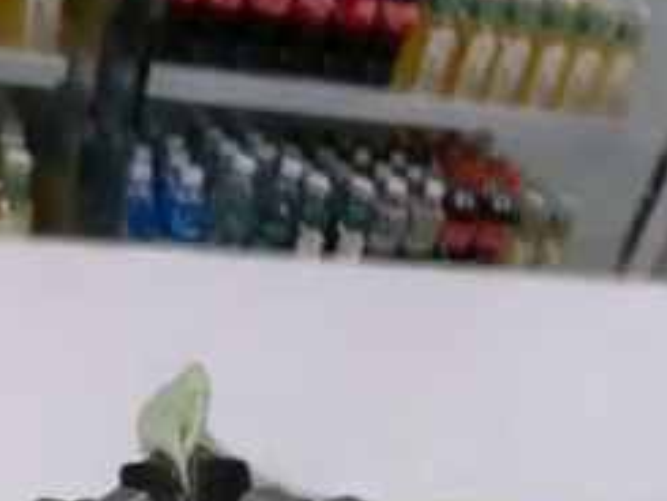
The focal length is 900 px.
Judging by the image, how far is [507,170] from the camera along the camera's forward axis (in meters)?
1.667

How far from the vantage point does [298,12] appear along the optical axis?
1.339 metres

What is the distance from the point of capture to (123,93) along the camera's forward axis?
3.802ft

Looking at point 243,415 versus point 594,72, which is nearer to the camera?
point 243,415

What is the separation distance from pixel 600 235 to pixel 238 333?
137.2 cm

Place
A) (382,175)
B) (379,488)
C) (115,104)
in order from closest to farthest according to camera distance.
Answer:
(379,488)
(115,104)
(382,175)

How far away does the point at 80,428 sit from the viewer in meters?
0.380

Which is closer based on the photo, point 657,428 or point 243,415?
point 243,415

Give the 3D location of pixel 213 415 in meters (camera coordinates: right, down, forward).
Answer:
(-0.057, 0.078, 0.422)

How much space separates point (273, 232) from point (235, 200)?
3.74 inches

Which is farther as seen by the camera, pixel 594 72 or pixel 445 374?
pixel 594 72

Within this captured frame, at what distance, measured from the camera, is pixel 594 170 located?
5.826 feet

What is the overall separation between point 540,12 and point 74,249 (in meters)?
1.196

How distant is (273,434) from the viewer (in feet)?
1.387

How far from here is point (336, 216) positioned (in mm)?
1519

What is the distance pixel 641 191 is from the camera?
1695mm

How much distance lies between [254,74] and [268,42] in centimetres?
5.8

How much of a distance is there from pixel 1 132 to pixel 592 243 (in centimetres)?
108.9

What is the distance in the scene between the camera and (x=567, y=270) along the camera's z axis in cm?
181.2

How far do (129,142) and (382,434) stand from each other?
838mm

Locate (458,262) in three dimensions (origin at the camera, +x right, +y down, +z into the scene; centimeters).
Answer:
(20.7, 2.2, 166.2)

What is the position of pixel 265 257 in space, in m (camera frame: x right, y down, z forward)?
(-0.046, 0.005, 0.594)

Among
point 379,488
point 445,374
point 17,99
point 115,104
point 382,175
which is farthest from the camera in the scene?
point 382,175
